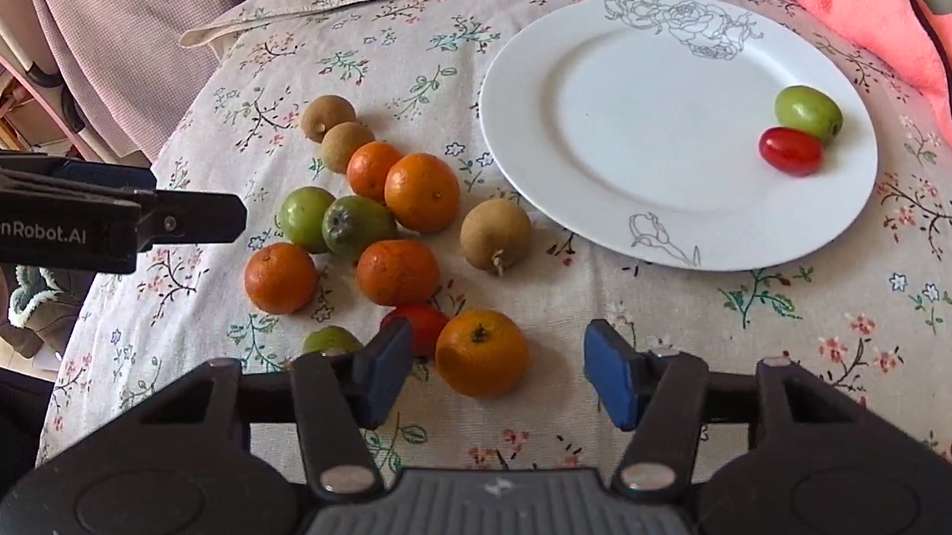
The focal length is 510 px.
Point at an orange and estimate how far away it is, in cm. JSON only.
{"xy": [482, 355], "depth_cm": 16.3}
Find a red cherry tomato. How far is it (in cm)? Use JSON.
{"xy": [791, 151], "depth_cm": 20.0}
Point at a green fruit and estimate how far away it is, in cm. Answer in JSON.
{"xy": [803, 108], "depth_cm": 20.6}
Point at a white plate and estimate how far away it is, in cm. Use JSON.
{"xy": [627, 111], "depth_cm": 25.0}
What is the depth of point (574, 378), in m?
0.174
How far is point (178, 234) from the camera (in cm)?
15.6
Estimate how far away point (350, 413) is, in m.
0.073
